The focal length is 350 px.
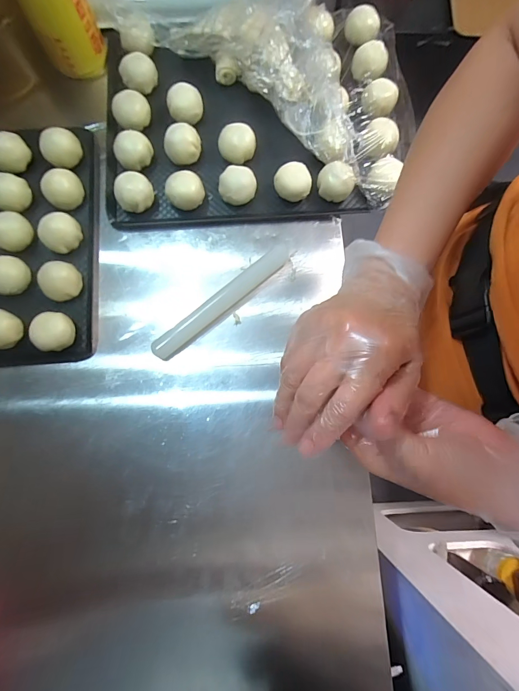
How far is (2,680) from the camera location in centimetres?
60.8

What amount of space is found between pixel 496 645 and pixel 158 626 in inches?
25.22

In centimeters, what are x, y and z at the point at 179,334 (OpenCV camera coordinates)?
(-10.2, -1.5, 44.7)

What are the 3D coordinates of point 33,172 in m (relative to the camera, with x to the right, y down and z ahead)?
(-0.354, -0.271, 0.546)

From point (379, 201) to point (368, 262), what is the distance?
0.29 meters

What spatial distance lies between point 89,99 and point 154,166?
0.733ft

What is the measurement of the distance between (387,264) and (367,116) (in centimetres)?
37.9

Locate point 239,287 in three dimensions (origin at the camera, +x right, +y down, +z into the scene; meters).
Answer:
(-0.027, -0.078, 0.469)

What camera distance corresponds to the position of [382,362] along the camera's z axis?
0.19 m

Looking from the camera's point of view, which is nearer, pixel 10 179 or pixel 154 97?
pixel 10 179

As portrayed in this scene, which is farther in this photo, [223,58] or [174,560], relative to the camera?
[174,560]

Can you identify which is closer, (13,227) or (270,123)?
(13,227)

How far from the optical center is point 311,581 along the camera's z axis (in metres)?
0.76

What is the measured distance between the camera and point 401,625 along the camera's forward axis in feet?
2.22

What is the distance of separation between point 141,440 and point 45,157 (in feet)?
3.15

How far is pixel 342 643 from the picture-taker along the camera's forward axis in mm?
679

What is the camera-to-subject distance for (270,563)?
0.89 m

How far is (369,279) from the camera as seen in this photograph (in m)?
0.24

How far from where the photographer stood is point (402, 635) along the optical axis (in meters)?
0.67

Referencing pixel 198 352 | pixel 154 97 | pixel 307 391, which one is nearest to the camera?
pixel 307 391

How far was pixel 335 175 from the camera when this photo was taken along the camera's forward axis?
470mm

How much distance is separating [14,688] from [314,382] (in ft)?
2.74

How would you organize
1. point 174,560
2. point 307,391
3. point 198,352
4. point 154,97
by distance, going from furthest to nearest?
1. point 174,560
2. point 154,97
3. point 198,352
4. point 307,391
